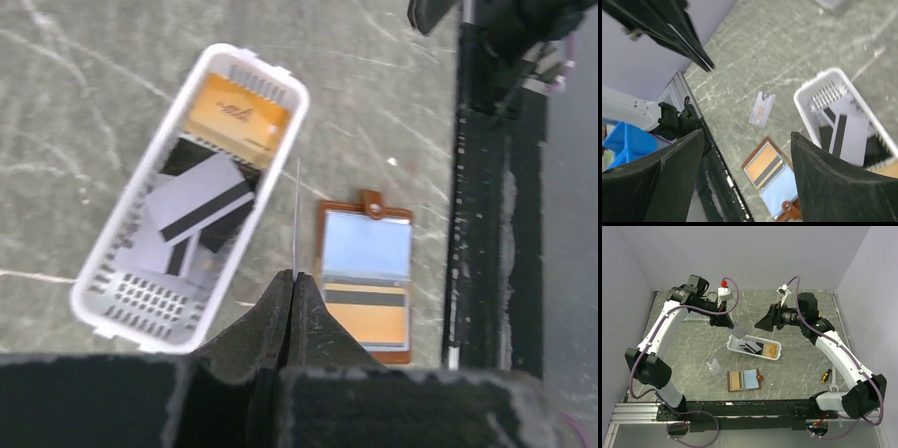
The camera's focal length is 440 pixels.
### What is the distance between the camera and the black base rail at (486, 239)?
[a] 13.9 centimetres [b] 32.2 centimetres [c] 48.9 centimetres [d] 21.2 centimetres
[c] 48.9 centimetres

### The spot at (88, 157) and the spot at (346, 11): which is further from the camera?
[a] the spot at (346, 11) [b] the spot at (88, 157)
[a] the spot at (346, 11)

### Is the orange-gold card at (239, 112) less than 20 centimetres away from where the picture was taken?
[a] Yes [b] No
[b] No

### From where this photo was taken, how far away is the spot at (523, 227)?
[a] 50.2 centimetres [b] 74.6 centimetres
[a] 50.2 centimetres

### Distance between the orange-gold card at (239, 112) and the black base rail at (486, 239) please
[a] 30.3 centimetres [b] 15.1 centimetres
[a] 30.3 centimetres

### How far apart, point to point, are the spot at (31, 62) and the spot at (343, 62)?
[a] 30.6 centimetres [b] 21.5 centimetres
[a] 30.6 centimetres

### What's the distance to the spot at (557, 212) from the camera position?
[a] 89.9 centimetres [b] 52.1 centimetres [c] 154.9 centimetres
[b] 52.1 centimetres

